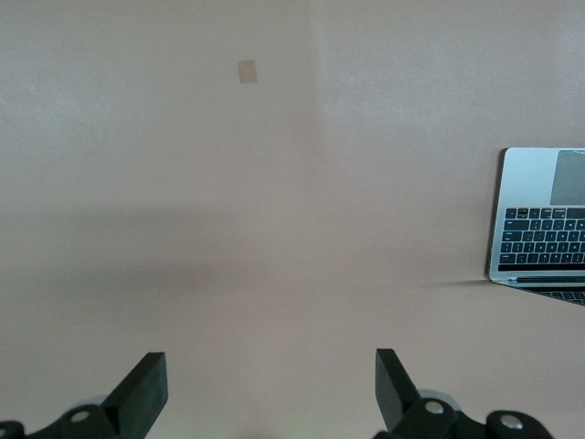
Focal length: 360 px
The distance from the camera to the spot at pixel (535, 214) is 21.5 in.
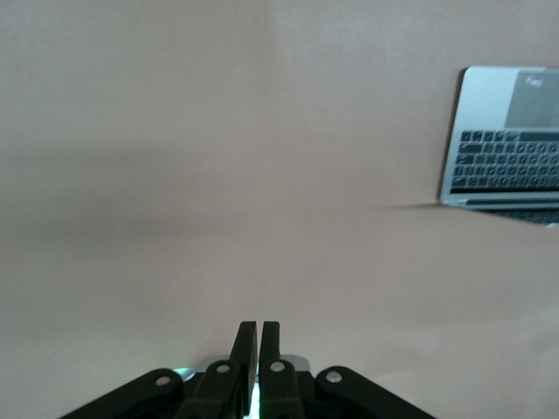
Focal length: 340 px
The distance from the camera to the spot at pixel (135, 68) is 17.5 in.
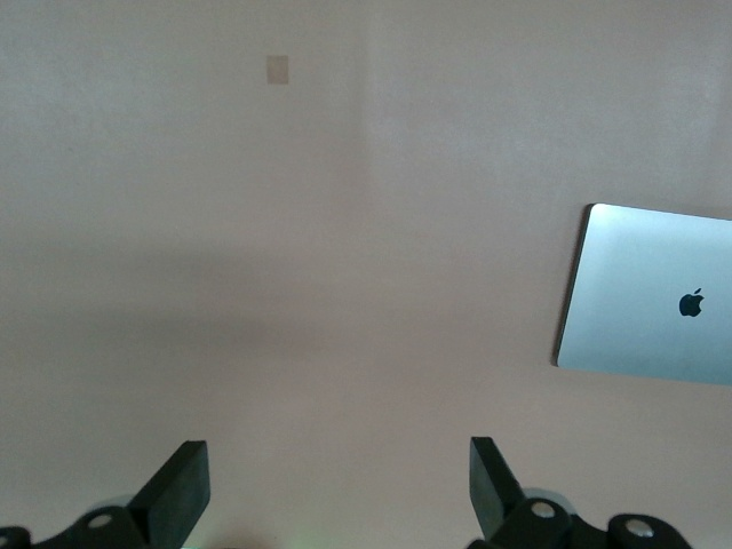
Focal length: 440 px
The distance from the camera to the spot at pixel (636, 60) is 19.5 in.
